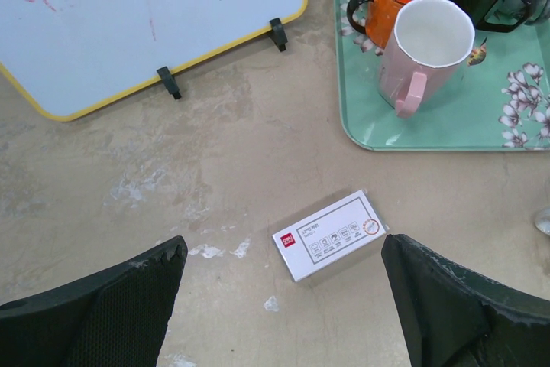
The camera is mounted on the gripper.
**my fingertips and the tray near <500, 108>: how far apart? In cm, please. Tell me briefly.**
41.0 cm away.

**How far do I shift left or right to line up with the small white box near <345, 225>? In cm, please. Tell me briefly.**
Just about 4.7 cm right.

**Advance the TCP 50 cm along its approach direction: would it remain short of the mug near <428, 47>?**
no

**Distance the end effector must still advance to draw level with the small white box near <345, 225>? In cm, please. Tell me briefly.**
Around 12.5 cm to go.

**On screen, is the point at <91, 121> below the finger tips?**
No.

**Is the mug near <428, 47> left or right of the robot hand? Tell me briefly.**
Easy: right.

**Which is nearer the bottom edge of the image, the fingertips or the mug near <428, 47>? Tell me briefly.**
The fingertips are closer to the bottom edge than the mug near <428, 47>.

